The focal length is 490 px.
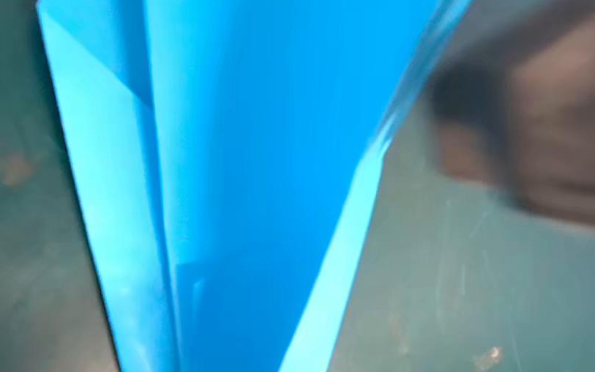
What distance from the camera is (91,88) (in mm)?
80

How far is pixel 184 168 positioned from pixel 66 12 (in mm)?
31

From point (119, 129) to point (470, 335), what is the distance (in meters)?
0.12

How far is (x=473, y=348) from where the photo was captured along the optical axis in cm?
15.0

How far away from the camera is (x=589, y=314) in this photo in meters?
0.19

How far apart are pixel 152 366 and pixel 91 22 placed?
5.7cm

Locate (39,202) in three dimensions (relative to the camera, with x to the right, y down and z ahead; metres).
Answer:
(-0.044, 0.003, 0.078)

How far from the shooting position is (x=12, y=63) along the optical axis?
0.08 m

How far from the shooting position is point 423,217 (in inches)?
5.43

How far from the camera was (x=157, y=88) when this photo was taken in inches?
3.33

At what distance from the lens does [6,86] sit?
0.08m

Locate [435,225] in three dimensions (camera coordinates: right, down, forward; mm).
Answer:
(37, 11, 141)

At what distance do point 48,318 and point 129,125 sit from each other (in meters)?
0.03

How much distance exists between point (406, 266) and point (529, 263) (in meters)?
0.06

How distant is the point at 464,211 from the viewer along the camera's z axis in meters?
0.15

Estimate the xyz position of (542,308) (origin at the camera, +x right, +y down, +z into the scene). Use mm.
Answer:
(81, 39, 174)

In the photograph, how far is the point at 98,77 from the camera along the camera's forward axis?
0.263 ft

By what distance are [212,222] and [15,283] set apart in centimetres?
3.5
